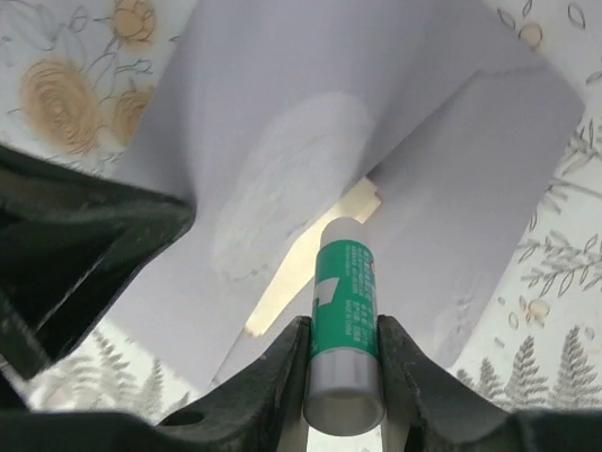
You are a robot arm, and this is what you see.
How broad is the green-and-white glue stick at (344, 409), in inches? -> That'd be about 0.7 in.
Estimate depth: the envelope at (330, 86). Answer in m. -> Estimated at 0.178 m.
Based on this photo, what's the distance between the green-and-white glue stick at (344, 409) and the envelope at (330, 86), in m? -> That's roughly 0.118 m.
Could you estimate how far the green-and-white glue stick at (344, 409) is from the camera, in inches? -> Looks like 4.5 in.
